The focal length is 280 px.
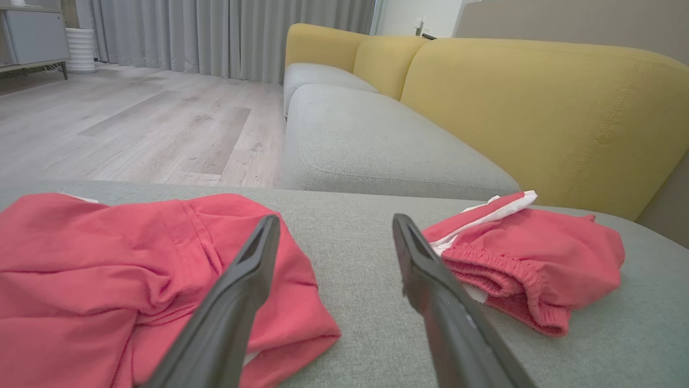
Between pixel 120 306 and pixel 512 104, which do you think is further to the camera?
pixel 512 104

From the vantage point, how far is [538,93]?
29.65 inches

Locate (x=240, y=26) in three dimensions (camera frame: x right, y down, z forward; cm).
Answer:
(-111.9, -181.1, 303.9)

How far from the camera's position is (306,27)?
252.5cm

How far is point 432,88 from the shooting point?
128.2 cm

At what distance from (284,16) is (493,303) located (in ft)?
11.733

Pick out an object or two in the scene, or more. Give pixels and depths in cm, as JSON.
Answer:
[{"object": "crumpled garment", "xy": [108, 281], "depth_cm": 14.5}, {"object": "folded garment", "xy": [532, 258], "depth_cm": 23.6}]

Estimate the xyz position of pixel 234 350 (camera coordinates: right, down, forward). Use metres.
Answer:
(-0.024, 0.034, 0.060)

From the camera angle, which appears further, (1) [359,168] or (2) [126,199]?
(1) [359,168]

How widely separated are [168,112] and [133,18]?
1.949m

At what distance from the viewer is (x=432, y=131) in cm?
88.4

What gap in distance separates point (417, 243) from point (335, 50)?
109.45 inches

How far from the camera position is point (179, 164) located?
1.189 meters

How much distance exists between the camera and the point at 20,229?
5.93 inches

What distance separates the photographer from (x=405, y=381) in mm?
173

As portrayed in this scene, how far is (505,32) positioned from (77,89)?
2.680m

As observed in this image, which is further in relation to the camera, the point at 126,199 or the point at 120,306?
the point at 126,199

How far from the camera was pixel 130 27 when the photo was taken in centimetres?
281.5
